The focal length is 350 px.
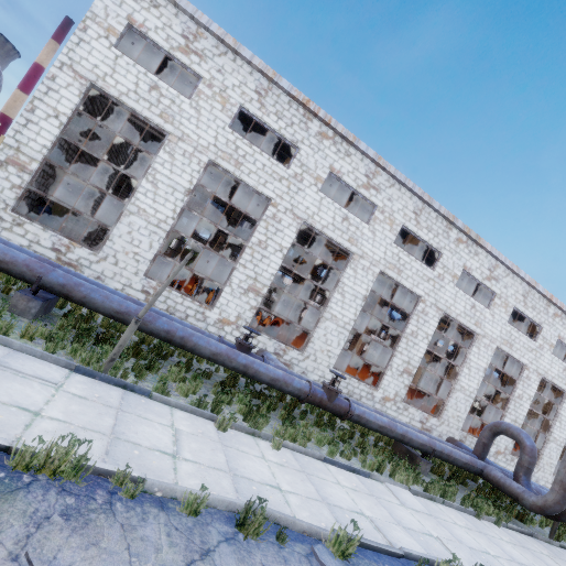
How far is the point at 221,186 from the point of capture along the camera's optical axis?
31.8 meters

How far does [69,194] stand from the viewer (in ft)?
72.8

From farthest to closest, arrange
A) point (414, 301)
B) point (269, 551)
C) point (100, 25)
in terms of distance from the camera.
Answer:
1. point (414, 301)
2. point (100, 25)
3. point (269, 551)

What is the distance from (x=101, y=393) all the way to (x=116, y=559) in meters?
3.72

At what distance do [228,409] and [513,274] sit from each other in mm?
18173

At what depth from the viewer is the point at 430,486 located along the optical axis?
10.4 m

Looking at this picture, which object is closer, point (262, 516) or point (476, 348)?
point (262, 516)

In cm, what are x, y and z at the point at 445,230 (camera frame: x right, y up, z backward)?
(836, 268, -1768)

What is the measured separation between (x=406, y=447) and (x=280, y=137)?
13.4 metres

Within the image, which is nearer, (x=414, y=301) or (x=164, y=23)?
(x=164, y=23)

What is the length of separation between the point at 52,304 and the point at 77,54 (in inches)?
344

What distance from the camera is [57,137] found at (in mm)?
12392

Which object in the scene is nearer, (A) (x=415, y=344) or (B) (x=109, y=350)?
(B) (x=109, y=350)

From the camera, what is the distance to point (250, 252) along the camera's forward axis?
14571mm

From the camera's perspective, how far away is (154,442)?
576 cm

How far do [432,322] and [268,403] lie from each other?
431 inches

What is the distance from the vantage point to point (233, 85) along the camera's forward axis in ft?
45.8

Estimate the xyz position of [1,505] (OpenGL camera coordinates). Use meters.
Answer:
(-2.56, -2.04, -3.33)

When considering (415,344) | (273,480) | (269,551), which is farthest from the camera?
(415,344)

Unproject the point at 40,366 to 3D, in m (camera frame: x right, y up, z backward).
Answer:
(-4.24, -1.46, -6.38)

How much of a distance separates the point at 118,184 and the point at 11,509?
28995 mm

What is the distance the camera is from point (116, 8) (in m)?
12.6

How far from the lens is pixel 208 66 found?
13632 millimetres
